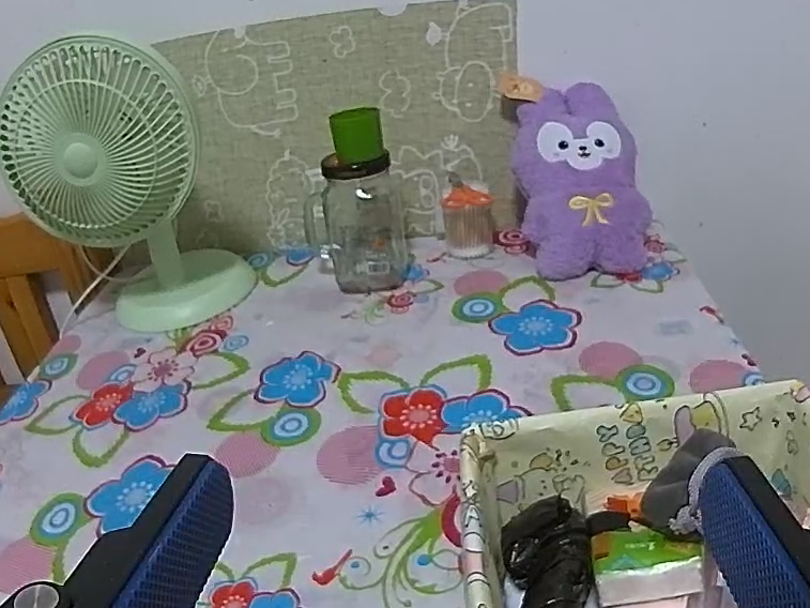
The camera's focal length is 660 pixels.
Question: Which side of the purple plush bunny, right or left in the image, would need padding to protect it from a sideways knock against the green desk fan?
A: left
B: right
Answer: A

Question: If a card slides sideways across the lens and the green desk fan is still visible after the purple plush bunny is hidden, which side did the card come from, left or right?
A: left
B: right
Answer: B

